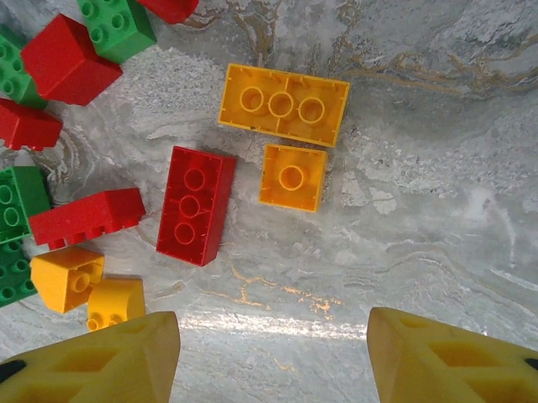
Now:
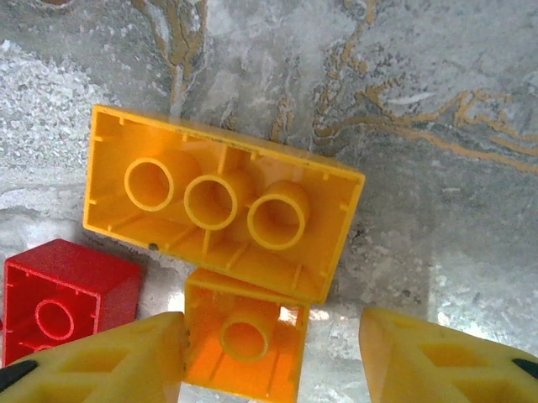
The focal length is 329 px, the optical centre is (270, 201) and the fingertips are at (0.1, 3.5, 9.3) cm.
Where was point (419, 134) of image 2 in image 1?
[380, 76]
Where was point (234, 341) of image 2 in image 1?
[286, 179]
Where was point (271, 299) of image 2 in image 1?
[307, 150]
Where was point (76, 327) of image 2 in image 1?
[206, 180]
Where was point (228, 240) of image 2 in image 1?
[286, 127]
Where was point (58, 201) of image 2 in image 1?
[189, 129]
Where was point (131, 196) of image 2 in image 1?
[242, 105]
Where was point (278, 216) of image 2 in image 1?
[312, 111]
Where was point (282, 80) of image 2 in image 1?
[312, 55]
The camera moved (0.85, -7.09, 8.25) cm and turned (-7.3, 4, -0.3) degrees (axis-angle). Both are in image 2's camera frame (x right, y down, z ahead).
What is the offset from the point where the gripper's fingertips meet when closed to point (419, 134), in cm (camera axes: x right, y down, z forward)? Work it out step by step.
Match in image 1: (380, 76)
Lens distortion: small
With the camera's turn undone = (380, 76) rotated by (7.3, -4, 0.3) degrees = (361, 29)
Parallax in y = 29 - 134 = -105 px
Pixels from centre = 29 - 201 = -172 px
Depth = (focal length · move down - pixels from centre · move ahead) / parallax = (329 · (-7.09) - (-172) · 8.25) / (-105) = (-2332.61 - (-1419)) / (-105) = -913.61 / (-105) = 8.7 cm
Right of the camera = (x - centre x) · depth / focal length = (419 - 270) · 8.7 / 329 = 3.9 cm
Down from the camera = (y - centre y) · depth / focal length = (134 - 201) · 8.7 / 329 = -1.8 cm
From the fingertips = (right, down, depth) - fingertips = (3.9, -1.8, 8.7) - (0.1, 3.5, 9.3) = (3.8, -5.3, -0.6) cm
Between the fingers? no
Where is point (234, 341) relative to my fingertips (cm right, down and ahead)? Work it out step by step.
Match in image 1: (286, 179)
Lens distortion: small
With the camera's turn undone = (286, 179) rotated by (7.3, -4, 0.3) degrees = (263, 136)
Parallax in y = 136 - 341 = -205 px
Pixels from centre = 136 - 201 = -65 px
Depth = (focal length · move down - pixels from centre · move ahead) / parallax = (329 · (-7.09) - (-65) · 8.25) / (-205) = (-2332.61 - (-536.25)) / (-205) = -1796.36 / (-205) = 8.8 cm
Right of the camera = (x - centre x) · depth / focal length = (234 - 270) · 8.8 / 329 = -1.0 cm
Down from the camera = (y - centre y) · depth / focal length = (341 - 201) · 8.8 / 329 = 3.7 cm
From the fingertips = (right, down, depth) - fingertips = (-1.0, 3.7, 8.8) - (0.1, 3.5, 9.3) = (-1.1, 0.2, -0.5) cm
Between the fingers? yes
